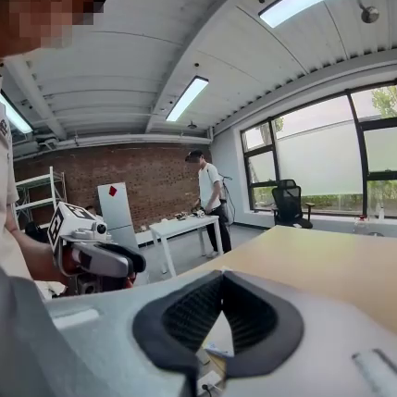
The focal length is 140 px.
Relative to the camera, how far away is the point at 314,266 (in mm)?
448

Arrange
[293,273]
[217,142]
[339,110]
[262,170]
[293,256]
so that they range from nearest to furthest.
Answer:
[293,273]
[293,256]
[339,110]
[262,170]
[217,142]

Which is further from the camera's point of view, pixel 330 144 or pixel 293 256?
pixel 330 144

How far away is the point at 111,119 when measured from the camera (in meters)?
2.66

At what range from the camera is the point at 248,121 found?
9.620ft

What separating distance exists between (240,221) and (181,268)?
7.266 ft

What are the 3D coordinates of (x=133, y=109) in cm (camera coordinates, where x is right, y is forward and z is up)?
(-135.8, 251.4, 177.2)

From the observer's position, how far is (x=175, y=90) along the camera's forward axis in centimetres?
214.3

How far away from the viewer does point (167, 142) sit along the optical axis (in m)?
3.73

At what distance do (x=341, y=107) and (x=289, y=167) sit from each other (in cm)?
161.3

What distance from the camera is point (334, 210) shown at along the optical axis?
1898 millimetres

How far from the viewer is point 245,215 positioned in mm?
3520

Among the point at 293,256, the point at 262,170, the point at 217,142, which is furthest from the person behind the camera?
the point at 217,142

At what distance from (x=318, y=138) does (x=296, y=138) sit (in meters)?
0.46

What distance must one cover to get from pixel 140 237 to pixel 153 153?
2.15 metres

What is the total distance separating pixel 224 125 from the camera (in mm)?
3501

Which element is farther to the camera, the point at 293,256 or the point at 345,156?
the point at 345,156

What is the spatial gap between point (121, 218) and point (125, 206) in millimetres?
268

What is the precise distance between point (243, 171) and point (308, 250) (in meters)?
3.20

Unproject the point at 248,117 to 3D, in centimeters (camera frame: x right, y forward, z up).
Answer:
(111.8, 289.2, 194.4)

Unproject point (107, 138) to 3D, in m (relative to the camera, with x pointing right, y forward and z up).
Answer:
(-1.995, 2.699, 1.269)

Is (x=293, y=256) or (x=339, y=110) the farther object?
(x=339, y=110)

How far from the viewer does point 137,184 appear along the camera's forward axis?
11.079 ft
